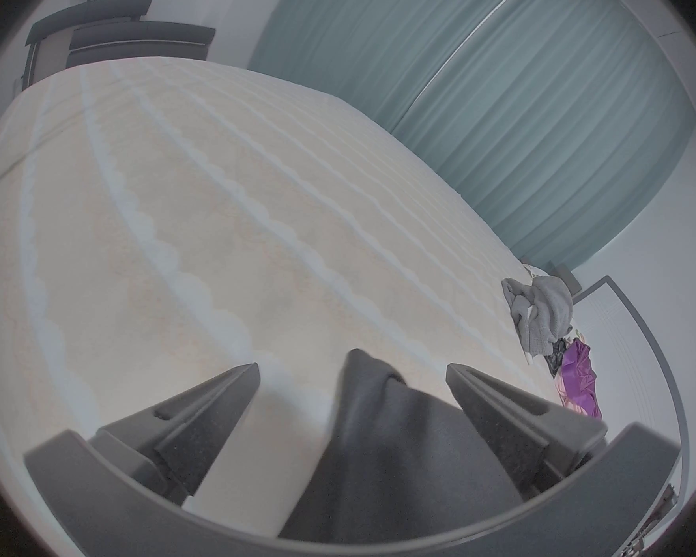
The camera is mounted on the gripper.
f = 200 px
Q: Compared with point x=343, y=367, is point x=540, y=283 farther from the camera? True or false?
A: true
Q: need distance point x=180, y=185 to point x=414, y=252
Roughly is fine.
A: 24 cm
Q: Give me the range from the camera to point x=180, y=185. Roughly is fine.
A: 12 cm
Q: Tell me the distance from the viewpoint to point x=299, y=348. Roughly is fine.
A: 11 cm
Q: Point x=179, y=252 is it farther from camera than point x=414, y=252? True or false?
A: false
Q: Compute the depth of point x=307, y=349 in camera coordinates. Roughly is fine.
A: 11 cm
